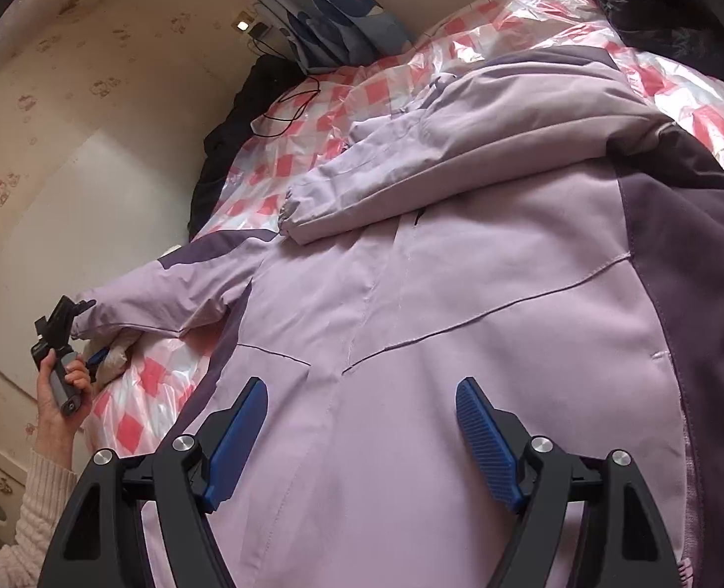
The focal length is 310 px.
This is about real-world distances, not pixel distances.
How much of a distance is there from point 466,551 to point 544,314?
10.9 centimetres

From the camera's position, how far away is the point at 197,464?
0.218 ft

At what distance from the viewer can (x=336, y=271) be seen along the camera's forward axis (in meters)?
0.27

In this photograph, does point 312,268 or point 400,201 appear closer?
point 400,201

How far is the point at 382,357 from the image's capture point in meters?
0.17

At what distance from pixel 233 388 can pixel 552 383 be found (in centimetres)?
28.0

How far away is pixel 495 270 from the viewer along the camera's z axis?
15.7cm

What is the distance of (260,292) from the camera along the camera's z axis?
0.37 meters

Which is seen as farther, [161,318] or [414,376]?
[161,318]

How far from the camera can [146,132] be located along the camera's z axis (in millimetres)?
779

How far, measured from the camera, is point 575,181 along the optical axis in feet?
0.45

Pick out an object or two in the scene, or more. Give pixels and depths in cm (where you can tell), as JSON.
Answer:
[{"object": "checked sheet", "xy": [361, 97], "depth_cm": 58.8}, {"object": "thin black cable", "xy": [287, 112]}]

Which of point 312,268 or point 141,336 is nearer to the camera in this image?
point 312,268

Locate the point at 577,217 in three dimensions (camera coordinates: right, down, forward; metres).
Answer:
(0.115, -0.041, 0.130)

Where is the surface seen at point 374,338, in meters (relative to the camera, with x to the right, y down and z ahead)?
(0.008, 0.028, 0.188)

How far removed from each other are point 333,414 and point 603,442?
0.15m

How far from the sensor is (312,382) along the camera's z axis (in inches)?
8.03

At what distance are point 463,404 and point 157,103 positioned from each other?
1.33 m
